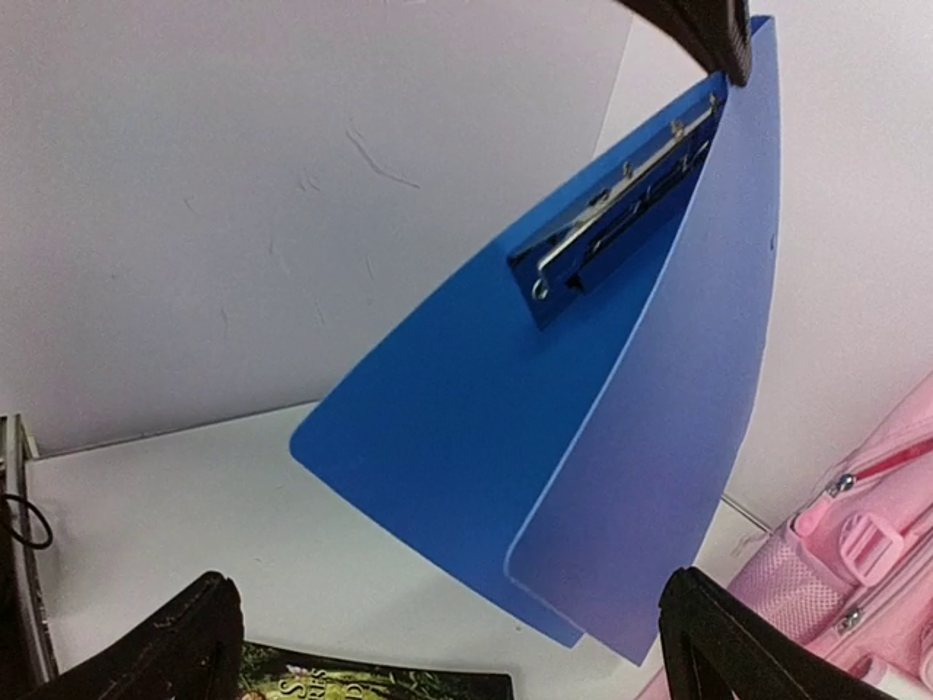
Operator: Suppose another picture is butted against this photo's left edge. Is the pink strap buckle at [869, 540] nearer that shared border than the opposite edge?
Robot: No.
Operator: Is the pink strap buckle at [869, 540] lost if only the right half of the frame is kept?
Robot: No.
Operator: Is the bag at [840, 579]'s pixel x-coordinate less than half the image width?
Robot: No.
